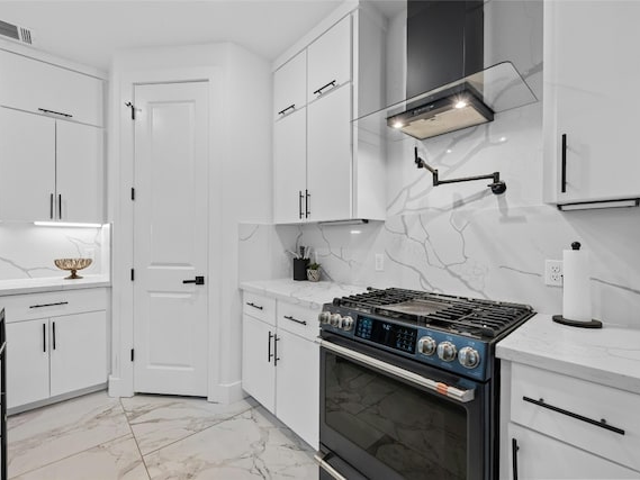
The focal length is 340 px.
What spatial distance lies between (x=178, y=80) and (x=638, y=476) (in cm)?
315

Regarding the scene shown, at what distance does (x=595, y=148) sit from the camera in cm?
121

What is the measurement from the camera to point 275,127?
2809 millimetres

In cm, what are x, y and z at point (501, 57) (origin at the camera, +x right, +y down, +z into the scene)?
(92, -93, 176)

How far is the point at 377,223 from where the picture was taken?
2322 millimetres

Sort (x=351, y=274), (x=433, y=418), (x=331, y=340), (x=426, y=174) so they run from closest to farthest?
(x=433, y=418) → (x=331, y=340) → (x=426, y=174) → (x=351, y=274)

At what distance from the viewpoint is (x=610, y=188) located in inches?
46.5

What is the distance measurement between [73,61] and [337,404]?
10.9 ft

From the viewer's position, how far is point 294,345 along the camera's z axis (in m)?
2.01

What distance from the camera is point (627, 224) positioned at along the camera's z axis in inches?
55.0

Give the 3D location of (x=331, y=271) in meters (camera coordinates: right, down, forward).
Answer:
(0.09, 0.24, 2.67)

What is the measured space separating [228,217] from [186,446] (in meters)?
1.52

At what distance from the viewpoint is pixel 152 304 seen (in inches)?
104

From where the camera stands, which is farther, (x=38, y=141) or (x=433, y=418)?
(x=38, y=141)

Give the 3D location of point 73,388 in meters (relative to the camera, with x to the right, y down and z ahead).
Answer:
(-1.87, 1.12, 2.56)

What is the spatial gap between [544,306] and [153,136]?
9.13ft

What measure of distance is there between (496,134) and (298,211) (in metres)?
1.33

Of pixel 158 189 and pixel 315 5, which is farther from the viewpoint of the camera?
pixel 158 189

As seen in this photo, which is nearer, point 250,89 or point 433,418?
point 433,418

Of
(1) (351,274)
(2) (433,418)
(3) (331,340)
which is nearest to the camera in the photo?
(2) (433,418)

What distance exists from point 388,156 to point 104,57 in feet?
8.11

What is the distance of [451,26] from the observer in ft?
5.30

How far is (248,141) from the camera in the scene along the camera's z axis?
2.72 meters
